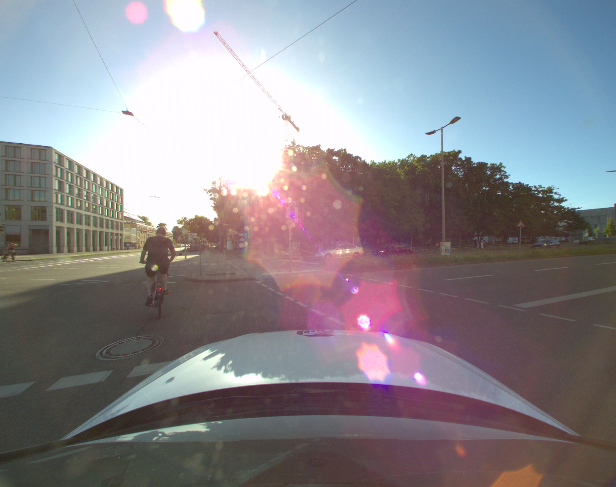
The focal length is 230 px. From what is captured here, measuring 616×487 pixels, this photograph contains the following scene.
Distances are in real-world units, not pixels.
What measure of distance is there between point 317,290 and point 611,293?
8.24 meters

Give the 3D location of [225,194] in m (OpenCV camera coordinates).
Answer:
(-13.67, -7.33, 36.15)

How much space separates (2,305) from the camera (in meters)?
5.62

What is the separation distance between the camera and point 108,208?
7490cm

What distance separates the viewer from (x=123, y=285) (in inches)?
321

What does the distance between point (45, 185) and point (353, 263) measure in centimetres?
7228

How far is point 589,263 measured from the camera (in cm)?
1295

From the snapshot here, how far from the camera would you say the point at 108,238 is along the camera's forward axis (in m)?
74.6

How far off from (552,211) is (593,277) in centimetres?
6326

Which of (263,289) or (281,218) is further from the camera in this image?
(281,218)

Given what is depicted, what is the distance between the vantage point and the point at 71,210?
5618 cm

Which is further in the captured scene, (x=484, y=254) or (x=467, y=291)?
(x=484, y=254)

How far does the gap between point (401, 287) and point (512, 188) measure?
256ft

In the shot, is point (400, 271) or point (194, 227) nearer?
point (400, 271)

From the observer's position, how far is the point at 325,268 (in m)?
11.8

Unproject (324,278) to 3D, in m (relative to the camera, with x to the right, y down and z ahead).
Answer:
(0.50, 1.44, 9.35)

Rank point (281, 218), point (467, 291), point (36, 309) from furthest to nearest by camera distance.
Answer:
point (281, 218)
point (467, 291)
point (36, 309)

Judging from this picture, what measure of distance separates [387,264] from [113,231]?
3841 inches

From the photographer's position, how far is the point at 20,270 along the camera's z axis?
1411 cm

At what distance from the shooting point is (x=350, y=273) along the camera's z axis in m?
10.5

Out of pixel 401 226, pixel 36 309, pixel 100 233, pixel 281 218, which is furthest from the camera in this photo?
pixel 100 233

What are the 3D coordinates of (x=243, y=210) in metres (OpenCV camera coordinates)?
(-8.81, -4.03, 29.46)

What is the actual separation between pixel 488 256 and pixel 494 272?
5.79 metres
